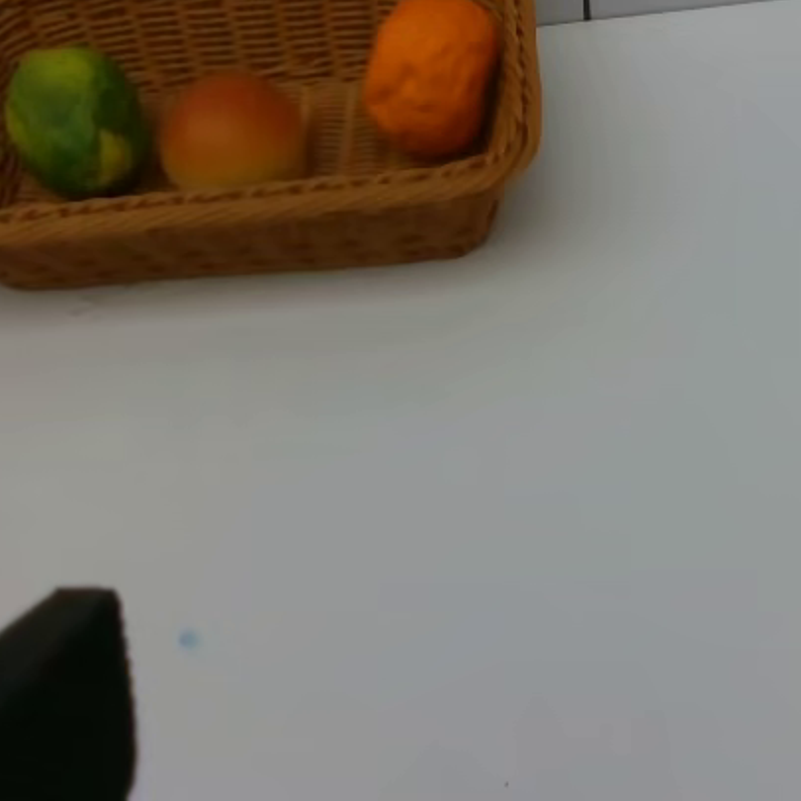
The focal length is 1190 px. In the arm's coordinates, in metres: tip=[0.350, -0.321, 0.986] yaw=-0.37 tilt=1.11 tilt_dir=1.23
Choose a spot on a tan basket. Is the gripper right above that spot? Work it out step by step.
Tan basket: pixel (267, 232)
Where the gripper would land: below the picture
Error right in the picture: about -0.121 m
Error up in the picture: about 0.318 m
Picture right, in the arm's axes = (cos(yaw), sin(yaw)) = (cos(-0.37), sin(-0.37)) = (0.932, -0.362)
Picture up, in the arm's axes = (-sin(yaw), cos(yaw)) = (0.362, 0.932)
Move = error right * picture right + error up * picture up = -0.121 * (0.932, -0.362) + 0.318 * (0.362, 0.932) = (0.002, 0.340) m
New position = tip + move = (0.350, -0.321) + (0.002, 0.340) = (0.352, 0.019) m
Distance to move = sqrt(0.002^2 + 0.340^2) = 0.340 m
Lined up (within 0.02 m)? 0.340 >= 0.02, so no
